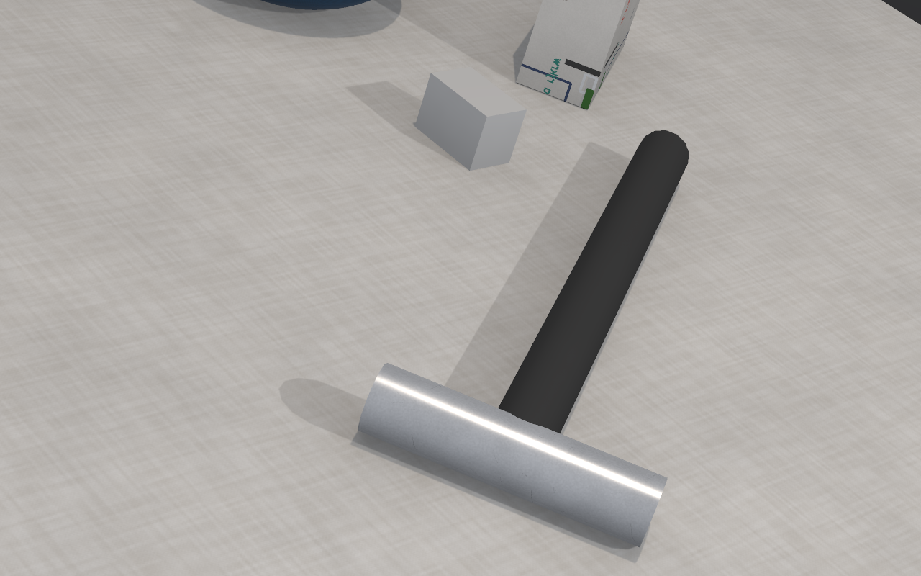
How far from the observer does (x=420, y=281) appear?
2.767ft

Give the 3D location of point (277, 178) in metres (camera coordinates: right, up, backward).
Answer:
(-0.079, 0.048, -0.881)

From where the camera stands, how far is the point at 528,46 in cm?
101.5

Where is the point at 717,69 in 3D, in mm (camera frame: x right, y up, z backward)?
(141, 119, -1111)

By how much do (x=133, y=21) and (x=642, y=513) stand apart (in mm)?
392

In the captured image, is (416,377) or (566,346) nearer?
(416,377)

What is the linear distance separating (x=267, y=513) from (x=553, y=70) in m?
0.39

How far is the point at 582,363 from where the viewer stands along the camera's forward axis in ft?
2.57

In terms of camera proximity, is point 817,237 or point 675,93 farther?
point 675,93

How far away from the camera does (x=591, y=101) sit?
102.1 centimetres

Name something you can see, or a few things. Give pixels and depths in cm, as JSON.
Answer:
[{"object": "block", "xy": [470, 118], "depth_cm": 92.9}]

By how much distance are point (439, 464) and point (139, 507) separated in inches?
4.59

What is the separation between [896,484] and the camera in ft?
2.67

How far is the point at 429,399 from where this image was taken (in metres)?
0.73

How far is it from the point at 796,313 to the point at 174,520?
0.34 meters

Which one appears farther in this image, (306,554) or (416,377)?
(416,377)

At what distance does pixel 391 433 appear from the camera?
0.73 m

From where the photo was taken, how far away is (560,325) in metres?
0.80
